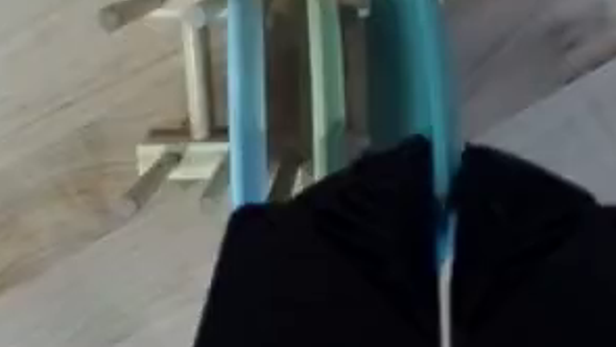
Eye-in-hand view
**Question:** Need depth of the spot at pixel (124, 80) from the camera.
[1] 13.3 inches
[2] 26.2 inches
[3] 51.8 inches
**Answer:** [1]

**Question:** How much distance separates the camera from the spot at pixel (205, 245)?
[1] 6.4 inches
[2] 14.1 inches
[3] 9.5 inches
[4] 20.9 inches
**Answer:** [2]

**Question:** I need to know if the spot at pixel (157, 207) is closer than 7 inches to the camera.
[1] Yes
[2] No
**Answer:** [2]

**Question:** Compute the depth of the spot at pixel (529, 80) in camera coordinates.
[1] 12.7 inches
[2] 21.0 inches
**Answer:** [1]

